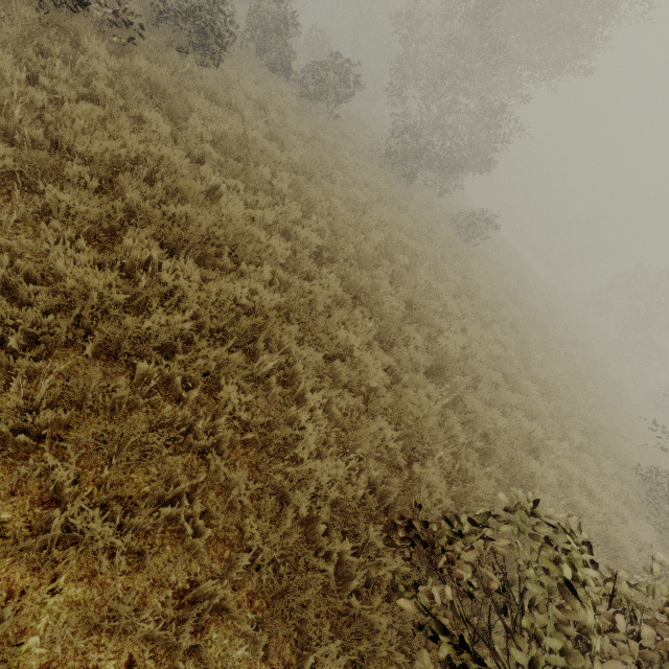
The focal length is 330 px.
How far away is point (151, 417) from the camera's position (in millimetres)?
2725

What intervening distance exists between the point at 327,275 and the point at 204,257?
225 centimetres

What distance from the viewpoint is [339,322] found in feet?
19.4

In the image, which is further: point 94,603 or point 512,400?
point 512,400

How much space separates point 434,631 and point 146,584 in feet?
7.13

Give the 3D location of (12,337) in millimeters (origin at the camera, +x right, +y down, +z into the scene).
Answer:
(-2766, 22, 2869)

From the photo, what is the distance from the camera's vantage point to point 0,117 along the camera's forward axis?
428cm

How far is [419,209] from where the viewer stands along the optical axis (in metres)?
17.7

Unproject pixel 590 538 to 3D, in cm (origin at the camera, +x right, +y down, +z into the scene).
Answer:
(516, 413, 675)

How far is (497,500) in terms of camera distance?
497cm

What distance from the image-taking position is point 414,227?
1410 cm

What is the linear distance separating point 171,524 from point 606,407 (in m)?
18.6

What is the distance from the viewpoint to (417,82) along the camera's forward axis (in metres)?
21.1

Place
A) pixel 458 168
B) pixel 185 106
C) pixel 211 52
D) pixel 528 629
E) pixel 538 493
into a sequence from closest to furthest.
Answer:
pixel 528 629, pixel 538 493, pixel 185 106, pixel 211 52, pixel 458 168

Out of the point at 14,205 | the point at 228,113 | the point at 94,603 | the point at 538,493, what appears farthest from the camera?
the point at 228,113

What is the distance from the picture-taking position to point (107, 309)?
3.69 meters

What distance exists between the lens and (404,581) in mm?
3559

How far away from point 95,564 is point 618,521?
996 cm

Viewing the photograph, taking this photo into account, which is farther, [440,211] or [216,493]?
[440,211]

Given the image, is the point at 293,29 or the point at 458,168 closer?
the point at 293,29

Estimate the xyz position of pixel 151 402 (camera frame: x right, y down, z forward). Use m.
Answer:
(-1.91, 0.71, 3.47)

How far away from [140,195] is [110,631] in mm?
4815
